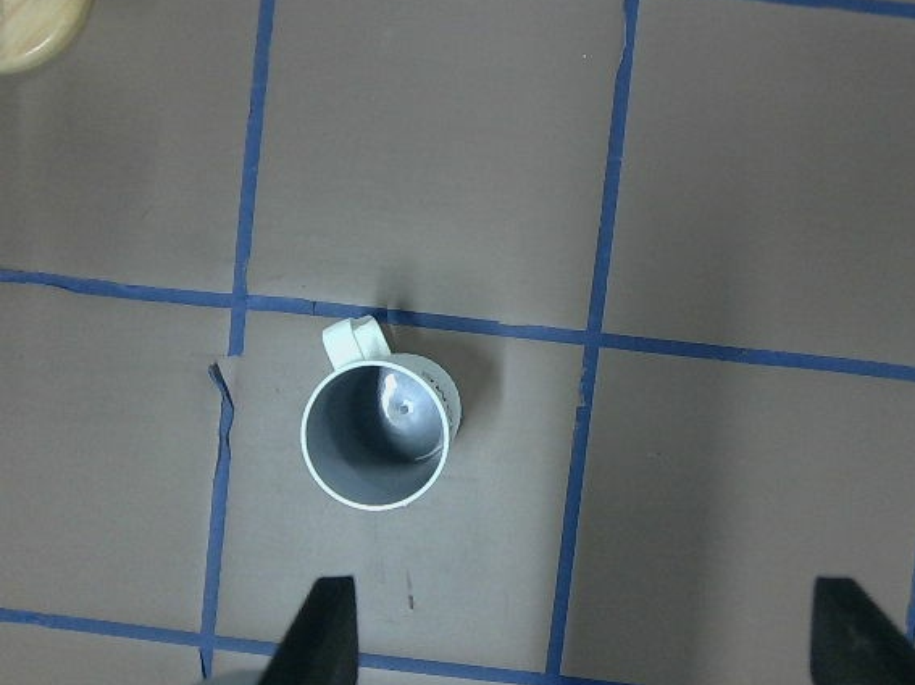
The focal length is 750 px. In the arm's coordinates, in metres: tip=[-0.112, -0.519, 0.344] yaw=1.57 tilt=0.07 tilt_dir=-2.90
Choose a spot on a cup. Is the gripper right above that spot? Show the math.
Cup: pixel (381, 416)
Spot straight below the gripper: (548, 392)
Gap right in the picture ~ -0.112 m
Gap up in the picture ~ -0.016 m
Picture right, in the arm's axes = (cos(yaw), sin(yaw)) = (cos(1.57), sin(1.57)) = (0.001, 1.000)
Picture up, in the arm's axes = (-sin(yaw), cos(yaw)) = (-1.000, 0.001)
Move = gap right * picture right + gap up * picture up = -0.112 * (0.001, 1.000) + (-0.016) * (-1.000, 0.001) = (0.016, -0.112) m
Goal = tip + move = (-0.112, -0.519) + (0.016, -0.112) = (-0.096, -0.631) m
Distance to move = sqrt(0.016**2 + (-0.112)**2) = 0.113 m
Lined up (within 0.02 m)? 0.113 >= 0.02, so no
